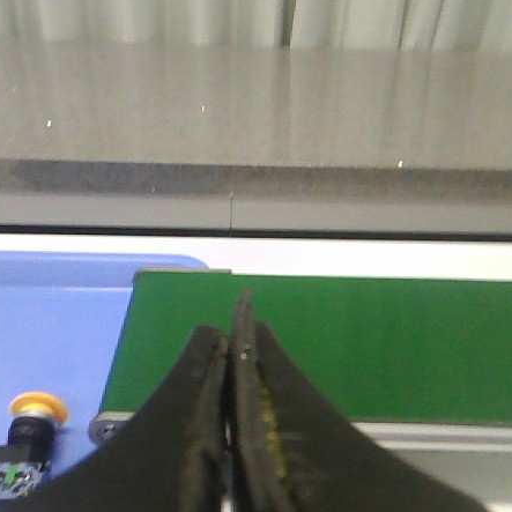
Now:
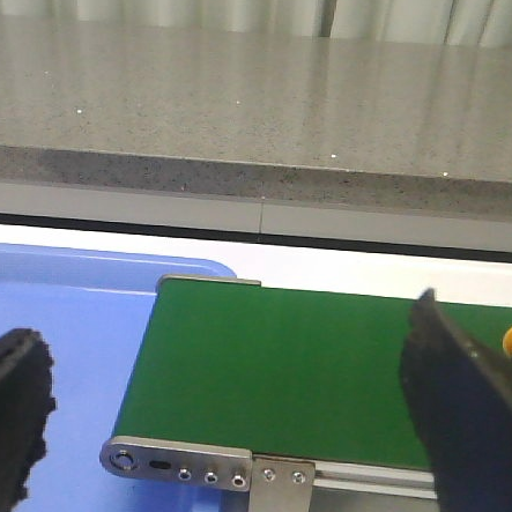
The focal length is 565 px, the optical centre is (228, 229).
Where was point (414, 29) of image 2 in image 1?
[369, 36]
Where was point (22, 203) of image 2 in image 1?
out of view
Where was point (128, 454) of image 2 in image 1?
[114, 428]
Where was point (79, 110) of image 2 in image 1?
[48, 122]
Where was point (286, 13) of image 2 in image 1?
[246, 25]
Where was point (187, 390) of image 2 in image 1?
[166, 366]
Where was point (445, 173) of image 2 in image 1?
[400, 164]
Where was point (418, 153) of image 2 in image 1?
[376, 146]
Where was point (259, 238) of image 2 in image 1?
[231, 232]
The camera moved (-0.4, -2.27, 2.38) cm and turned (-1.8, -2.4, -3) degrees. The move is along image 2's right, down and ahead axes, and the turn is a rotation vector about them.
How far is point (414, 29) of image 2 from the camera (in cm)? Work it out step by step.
Match in image 1: (369, 36)
Lens distortion: small
Corrected for the turn = (369, 36) rotated by (1.8, 2.4, 3) degrees = (407, 22)
Disparity in x = 407 − 414 = -7 px, too small to triangulate
Depth by eye ≈ 102.0 cm
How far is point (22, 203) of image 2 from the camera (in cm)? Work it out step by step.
Match in image 1: out of view, so can't triangulate
Depth by eye ≈ 62.3 cm
